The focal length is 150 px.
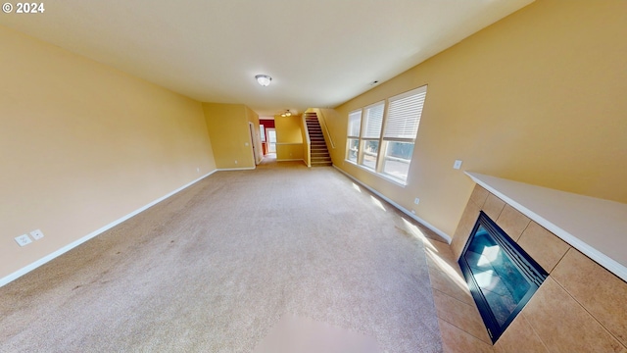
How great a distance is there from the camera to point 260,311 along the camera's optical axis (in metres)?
1.28

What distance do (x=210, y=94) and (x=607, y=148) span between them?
19.6ft

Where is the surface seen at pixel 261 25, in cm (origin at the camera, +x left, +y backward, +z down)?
(54, -159, -156)

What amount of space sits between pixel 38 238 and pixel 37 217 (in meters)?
0.25

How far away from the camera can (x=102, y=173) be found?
2.32 meters

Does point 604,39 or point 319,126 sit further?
point 319,126

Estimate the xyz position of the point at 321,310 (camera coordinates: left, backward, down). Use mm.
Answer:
(-70, -1294, 1128)

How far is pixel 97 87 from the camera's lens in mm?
2295

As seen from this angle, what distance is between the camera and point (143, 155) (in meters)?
2.98

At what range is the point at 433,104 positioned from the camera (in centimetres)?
220

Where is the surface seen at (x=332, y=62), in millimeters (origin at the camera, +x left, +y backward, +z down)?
(-292, -2342, -1743)

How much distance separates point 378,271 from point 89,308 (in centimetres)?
261

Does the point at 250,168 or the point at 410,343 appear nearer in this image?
the point at 410,343

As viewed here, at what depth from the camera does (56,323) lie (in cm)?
118

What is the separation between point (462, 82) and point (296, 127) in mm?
7132

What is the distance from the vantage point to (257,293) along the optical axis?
55.8 inches

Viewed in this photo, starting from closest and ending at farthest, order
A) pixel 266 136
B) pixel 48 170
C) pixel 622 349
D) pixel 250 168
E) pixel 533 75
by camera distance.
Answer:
1. pixel 622 349
2. pixel 533 75
3. pixel 48 170
4. pixel 250 168
5. pixel 266 136

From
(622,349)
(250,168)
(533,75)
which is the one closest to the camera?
(622,349)

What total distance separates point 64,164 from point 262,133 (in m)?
8.51

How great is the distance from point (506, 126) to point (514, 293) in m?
1.49

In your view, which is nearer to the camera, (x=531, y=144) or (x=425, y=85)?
(x=531, y=144)

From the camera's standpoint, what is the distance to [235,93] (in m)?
3.95

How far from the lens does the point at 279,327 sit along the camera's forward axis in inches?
46.3
